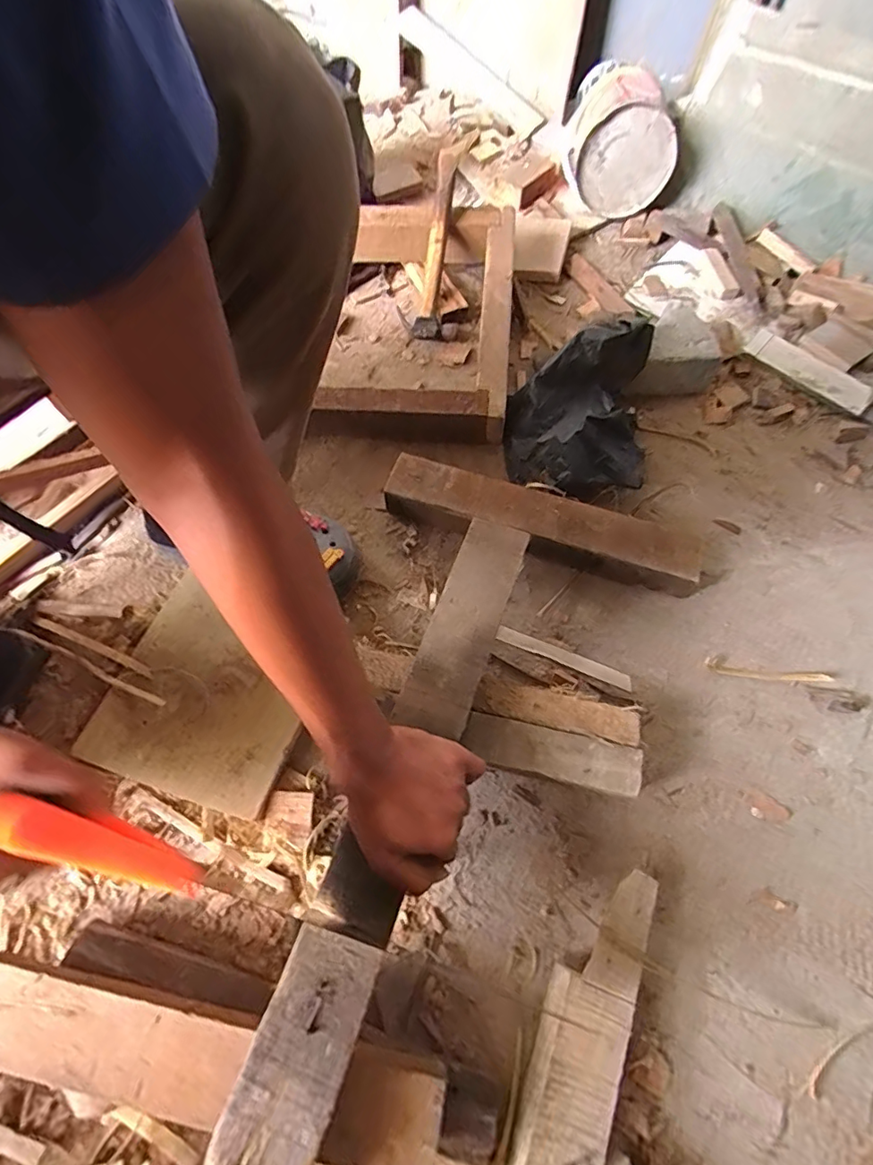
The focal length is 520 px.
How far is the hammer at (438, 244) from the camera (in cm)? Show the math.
Edge pixels: (454, 144), (418, 339)
Actual span parallel to the image plane: about 29.1 cm
Span in pixels = sqrt((454 - 418)^2 + (339 - 144)^2) = 198 px
Distance = focal length * actual span / span in pixels = 520 * 29.1 / 198 = 76.4 cm
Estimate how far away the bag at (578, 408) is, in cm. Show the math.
Edge pixels: (588, 324), (588, 500)
Actual span parallel to the image plane: about 22.5 cm
Span in pixels = 500 - 324 = 176 px
Distance = focal length * actual span / span in pixels = 520 * 22.5 / 176 = 66.5 cm
